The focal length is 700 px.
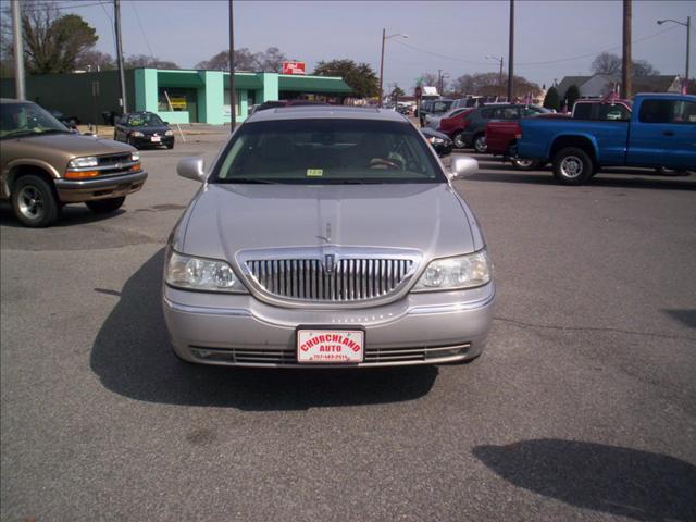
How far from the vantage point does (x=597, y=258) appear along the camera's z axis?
802cm

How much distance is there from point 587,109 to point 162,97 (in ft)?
140

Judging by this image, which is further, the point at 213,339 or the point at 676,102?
the point at 676,102

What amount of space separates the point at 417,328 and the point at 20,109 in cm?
883

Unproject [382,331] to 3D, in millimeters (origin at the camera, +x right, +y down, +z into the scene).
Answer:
(178, 365, 3623)

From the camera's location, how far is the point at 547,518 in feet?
9.79

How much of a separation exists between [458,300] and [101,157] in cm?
759

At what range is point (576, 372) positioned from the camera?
4586 mm

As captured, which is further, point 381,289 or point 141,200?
point 141,200

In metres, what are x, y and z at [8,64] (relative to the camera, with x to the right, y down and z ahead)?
(-31.04, -17.93, 63.62)

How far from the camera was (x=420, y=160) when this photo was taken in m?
5.32

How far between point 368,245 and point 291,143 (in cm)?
186

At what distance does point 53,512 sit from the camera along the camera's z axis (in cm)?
306

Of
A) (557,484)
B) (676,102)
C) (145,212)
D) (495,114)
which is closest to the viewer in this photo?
(557,484)

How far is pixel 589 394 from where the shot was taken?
13.9 feet

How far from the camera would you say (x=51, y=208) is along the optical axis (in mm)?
9711

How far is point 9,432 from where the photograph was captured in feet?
12.5

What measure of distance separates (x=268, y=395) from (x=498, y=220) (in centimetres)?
717

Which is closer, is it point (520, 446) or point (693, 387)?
point (520, 446)

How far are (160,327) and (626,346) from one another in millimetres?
3526

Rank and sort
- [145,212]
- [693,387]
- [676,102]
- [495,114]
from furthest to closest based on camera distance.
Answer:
[495,114] → [676,102] → [145,212] → [693,387]

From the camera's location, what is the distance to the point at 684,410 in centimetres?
402

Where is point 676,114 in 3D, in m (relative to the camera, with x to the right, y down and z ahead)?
(6.71, -2.98, 14.20)
